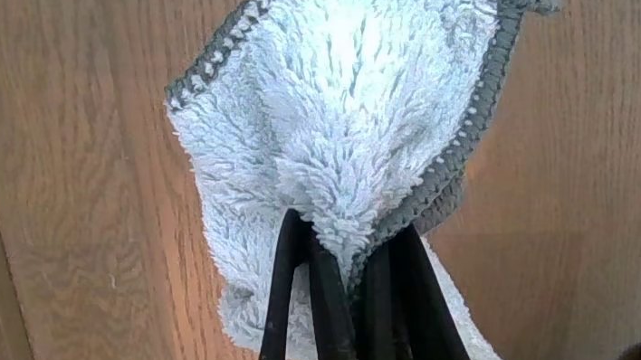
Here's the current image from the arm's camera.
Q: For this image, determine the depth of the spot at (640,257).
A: That's 528 millimeters.
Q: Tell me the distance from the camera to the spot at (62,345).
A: Somewhere near 525 millimeters.
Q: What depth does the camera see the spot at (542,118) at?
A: The depth is 485 millimeters.
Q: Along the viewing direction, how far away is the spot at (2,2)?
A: 431 millimeters, roughly.
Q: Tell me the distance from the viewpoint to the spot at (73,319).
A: Close to 518 millimeters.
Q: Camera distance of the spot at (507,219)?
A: 512 millimeters or so.
